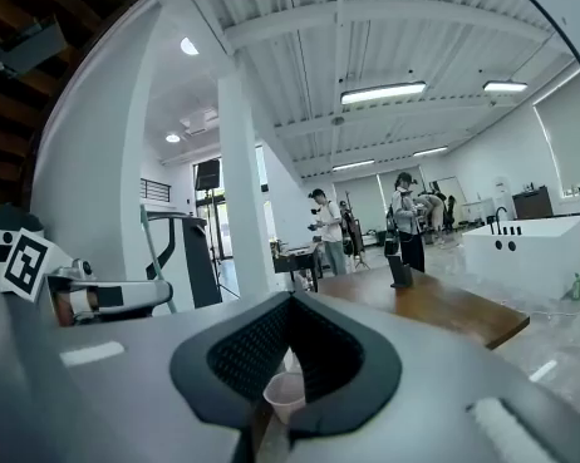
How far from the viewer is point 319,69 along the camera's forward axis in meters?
1.739

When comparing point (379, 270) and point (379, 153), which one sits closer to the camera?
point (379, 270)

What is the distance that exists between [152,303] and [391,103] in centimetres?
367.5

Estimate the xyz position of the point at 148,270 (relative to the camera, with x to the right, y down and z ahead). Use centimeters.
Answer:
(-79.1, 24.4, 93.8)

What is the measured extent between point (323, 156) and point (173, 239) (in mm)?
3837

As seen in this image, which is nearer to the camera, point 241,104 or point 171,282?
point 171,282

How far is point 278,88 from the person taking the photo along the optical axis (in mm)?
2019

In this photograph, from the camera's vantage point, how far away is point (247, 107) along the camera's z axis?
148.7 centimetres

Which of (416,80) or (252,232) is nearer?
(252,232)

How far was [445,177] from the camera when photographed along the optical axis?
3566 mm

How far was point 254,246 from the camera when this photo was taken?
1.368 meters

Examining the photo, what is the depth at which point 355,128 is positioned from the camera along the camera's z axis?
3.250m

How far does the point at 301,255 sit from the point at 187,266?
41.36 inches

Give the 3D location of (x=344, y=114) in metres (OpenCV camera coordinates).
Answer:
(0.911, -1.898, 2.661)

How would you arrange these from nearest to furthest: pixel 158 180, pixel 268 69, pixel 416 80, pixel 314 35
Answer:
1. pixel 314 35
2. pixel 268 69
3. pixel 416 80
4. pixel 158 180

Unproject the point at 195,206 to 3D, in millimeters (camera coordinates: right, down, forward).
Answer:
(-3166, -767, 5896)

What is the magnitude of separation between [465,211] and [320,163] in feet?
11.608

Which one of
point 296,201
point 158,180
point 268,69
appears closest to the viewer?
point 268,69

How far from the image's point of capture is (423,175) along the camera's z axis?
3.794 m

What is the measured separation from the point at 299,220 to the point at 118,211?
4259 millimetres

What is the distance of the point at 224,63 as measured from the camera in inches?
48.37

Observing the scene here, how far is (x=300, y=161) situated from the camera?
4085mm

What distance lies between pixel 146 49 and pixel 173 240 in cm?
112.8
